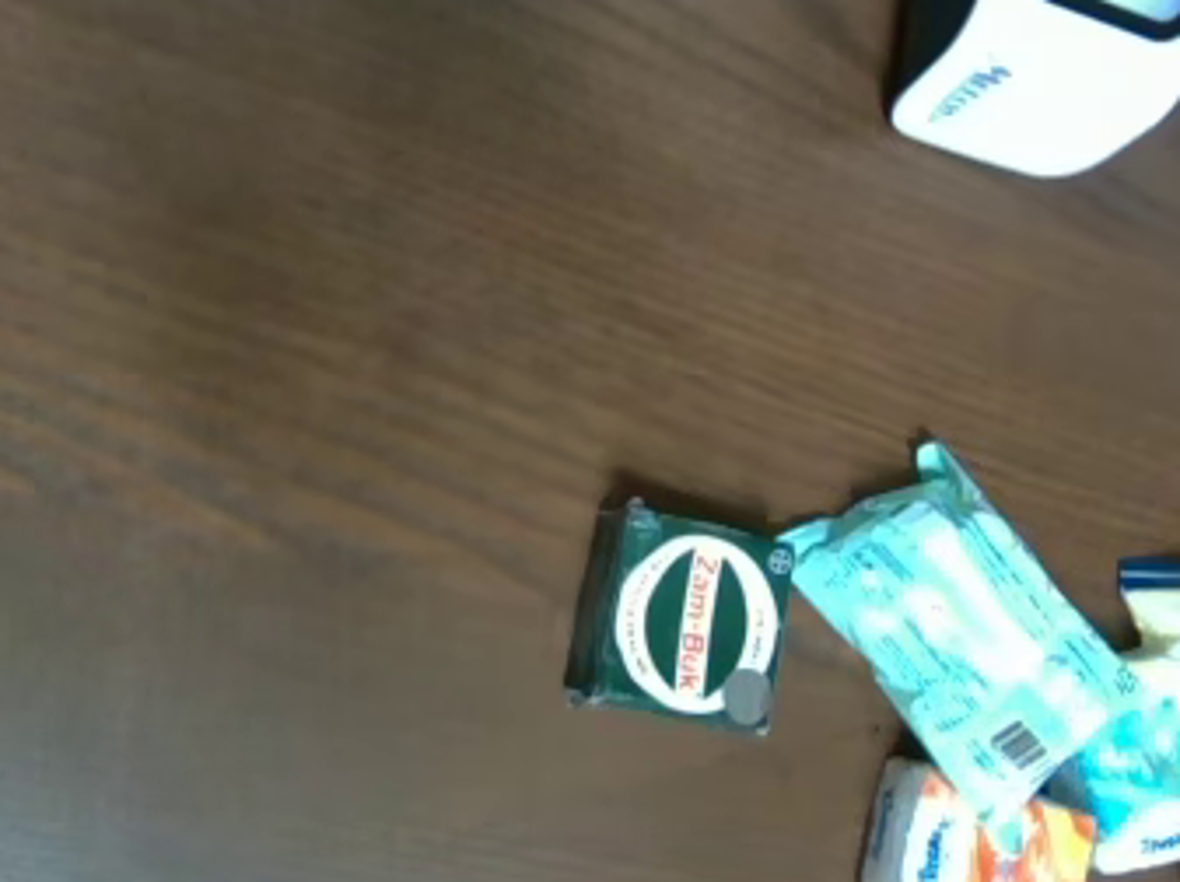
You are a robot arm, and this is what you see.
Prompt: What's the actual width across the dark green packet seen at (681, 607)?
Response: Approx. 65 mm

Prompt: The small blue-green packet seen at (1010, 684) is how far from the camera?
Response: Approx. 374 mm

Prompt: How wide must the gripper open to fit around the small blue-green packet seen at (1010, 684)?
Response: Approx. 65 mm

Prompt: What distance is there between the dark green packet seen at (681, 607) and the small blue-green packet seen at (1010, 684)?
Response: Approx. 116 mm

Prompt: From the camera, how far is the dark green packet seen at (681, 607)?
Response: Approx. 358 mm

